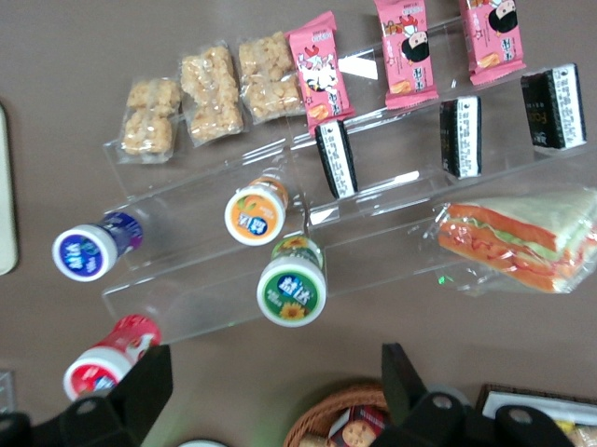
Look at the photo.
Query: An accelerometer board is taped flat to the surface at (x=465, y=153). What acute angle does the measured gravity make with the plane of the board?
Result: 82°.
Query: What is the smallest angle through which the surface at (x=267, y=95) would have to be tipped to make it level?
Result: 36°.
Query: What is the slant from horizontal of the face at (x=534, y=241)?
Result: 47°.
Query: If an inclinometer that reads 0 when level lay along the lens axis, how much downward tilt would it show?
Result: 75°.
